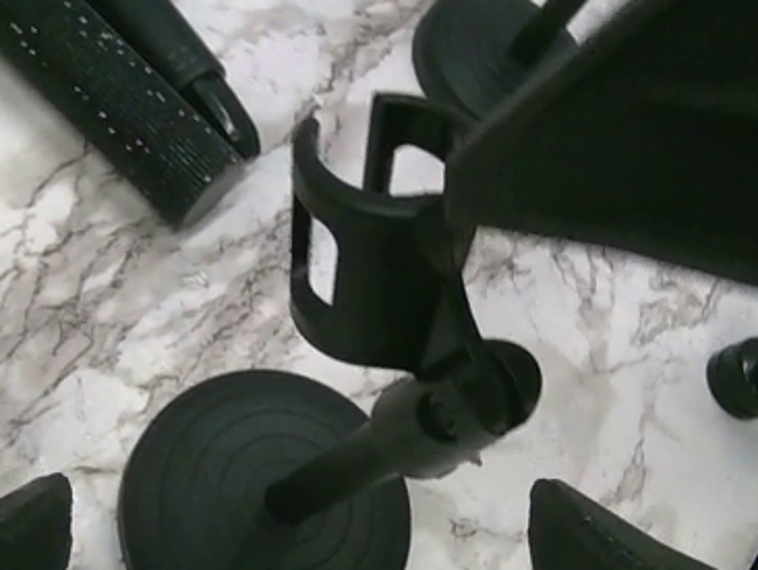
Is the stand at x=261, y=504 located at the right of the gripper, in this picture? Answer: No.
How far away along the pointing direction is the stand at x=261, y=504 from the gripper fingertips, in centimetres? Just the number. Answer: 7.9
